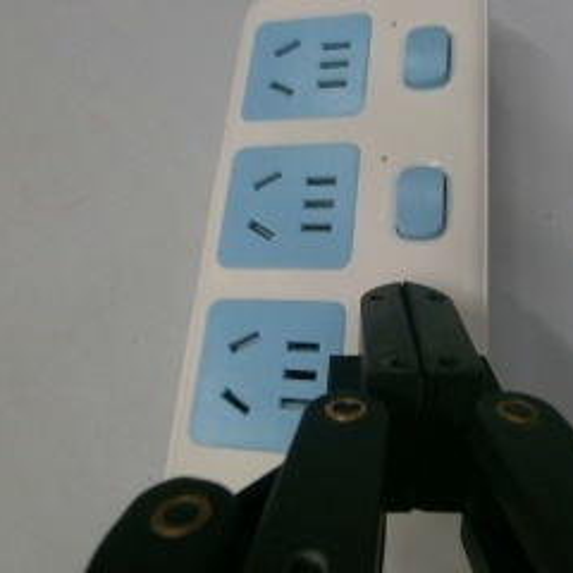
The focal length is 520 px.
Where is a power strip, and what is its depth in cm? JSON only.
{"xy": [347, 213], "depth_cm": 12.5}
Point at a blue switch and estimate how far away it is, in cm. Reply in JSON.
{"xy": [421, 208], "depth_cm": 12.1}
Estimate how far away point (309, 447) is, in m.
0.06
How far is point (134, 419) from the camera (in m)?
0.15
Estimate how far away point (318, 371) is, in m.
0.12
